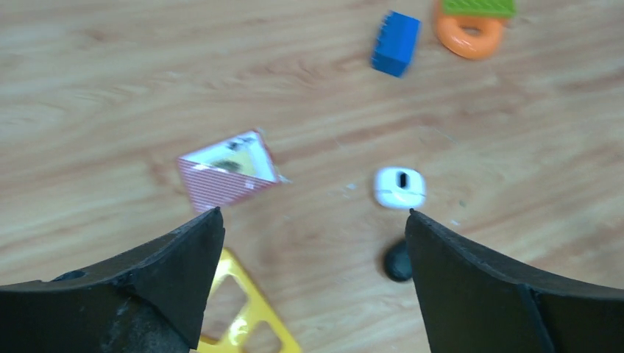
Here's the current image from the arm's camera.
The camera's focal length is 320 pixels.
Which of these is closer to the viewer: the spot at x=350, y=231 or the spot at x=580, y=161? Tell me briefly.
Going with the spot at x=350, y=231.
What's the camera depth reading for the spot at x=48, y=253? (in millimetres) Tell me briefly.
I'd say 307 millimetres.
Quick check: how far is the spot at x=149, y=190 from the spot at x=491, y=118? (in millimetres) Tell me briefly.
I'd say 414 millimetres.
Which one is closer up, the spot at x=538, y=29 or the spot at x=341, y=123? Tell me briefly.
Should be the spot at x=341, y=123.
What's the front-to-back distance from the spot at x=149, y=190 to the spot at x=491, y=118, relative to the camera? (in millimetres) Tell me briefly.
70 millimetres more distance.
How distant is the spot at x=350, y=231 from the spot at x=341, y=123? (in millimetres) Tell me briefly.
Approximately 126 millimetres.
